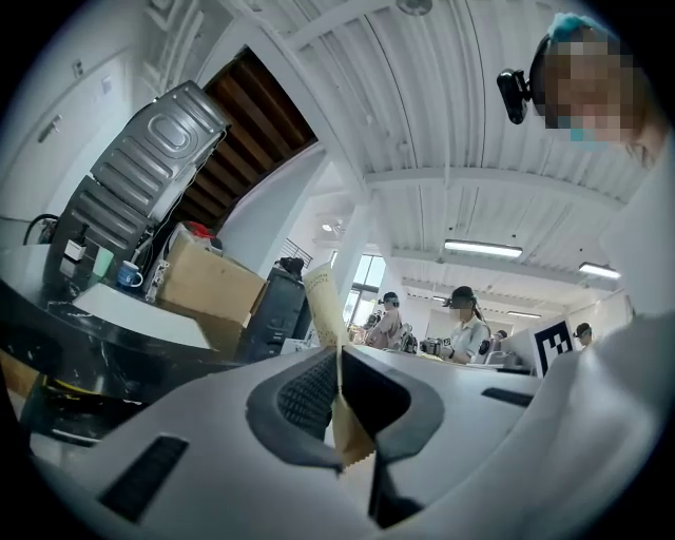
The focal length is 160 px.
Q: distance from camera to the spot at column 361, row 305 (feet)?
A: 13.3 feet
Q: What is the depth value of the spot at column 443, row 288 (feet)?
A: 12.8 feet
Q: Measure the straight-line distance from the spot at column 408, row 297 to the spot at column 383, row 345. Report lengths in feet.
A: 11.3 feet
